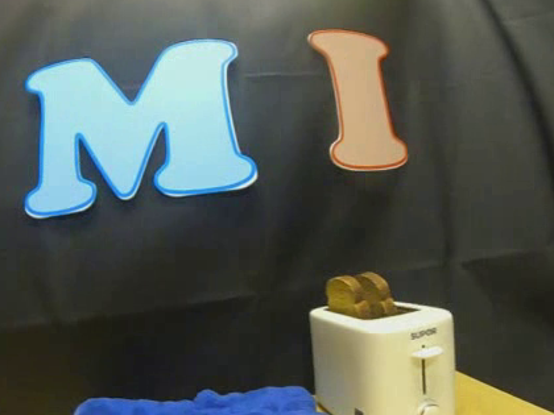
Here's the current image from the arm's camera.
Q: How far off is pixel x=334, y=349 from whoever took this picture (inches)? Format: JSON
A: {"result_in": 20.3}
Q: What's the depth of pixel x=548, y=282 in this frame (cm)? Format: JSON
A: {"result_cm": 61.5}
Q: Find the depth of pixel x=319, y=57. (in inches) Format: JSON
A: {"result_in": 30.0}
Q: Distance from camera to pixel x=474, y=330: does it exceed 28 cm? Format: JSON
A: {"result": true}
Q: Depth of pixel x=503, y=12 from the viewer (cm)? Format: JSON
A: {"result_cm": 75.6}
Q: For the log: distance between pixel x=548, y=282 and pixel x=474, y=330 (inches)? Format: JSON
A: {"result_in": 6.7}
